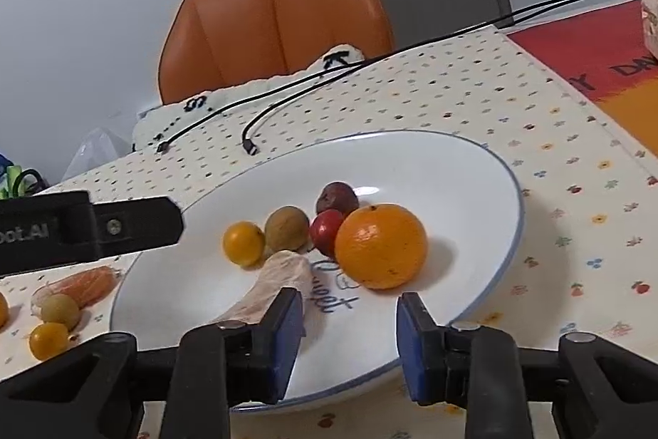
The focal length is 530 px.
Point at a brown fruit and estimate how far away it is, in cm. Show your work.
Pixel: (286, 230)
Endpoints: (264, 230), (308, 227)
Span in the image = √((308 − 264)² + (230 − 227)²) = 44 px
Physical span ≈ 2.5 cm
Distance from the camera = focal length × physical span / span in the image = 530 × 2.5 / 44 = 30.1 cm
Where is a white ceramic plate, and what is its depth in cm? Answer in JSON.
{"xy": [460, 188], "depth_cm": 26.7}
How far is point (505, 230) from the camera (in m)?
0.208
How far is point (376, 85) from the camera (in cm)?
53.4
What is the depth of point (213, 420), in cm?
6.4
